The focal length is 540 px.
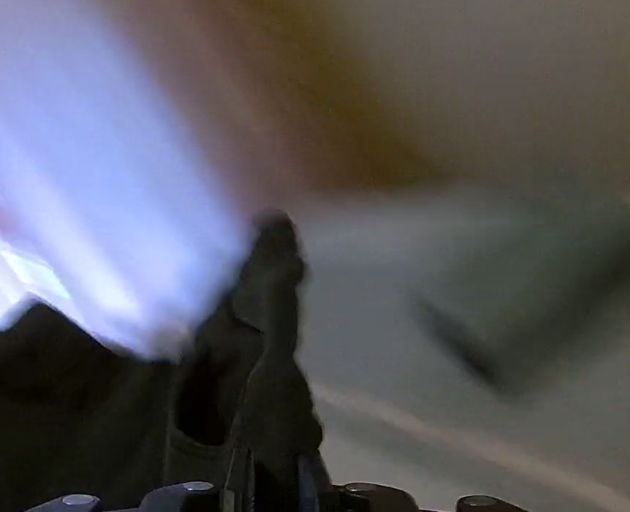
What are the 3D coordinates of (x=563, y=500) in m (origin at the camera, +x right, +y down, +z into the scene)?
(0.248, 0.228, 0.452)

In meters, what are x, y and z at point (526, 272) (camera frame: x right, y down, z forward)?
(0.279, 0.016, 0.682)

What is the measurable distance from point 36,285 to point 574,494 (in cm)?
165.0

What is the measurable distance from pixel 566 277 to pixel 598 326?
0.074 m

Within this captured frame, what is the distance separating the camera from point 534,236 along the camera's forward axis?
2.378 feet

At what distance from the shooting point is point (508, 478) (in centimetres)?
51.5

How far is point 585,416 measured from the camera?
1.714 ft

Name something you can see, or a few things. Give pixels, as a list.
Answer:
- pants (267,338)

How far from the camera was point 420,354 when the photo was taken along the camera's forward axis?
77.4 cm

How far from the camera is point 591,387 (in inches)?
21.65

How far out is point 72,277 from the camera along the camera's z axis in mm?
1631

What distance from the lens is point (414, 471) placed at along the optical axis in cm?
59.5

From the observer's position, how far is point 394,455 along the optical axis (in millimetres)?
633
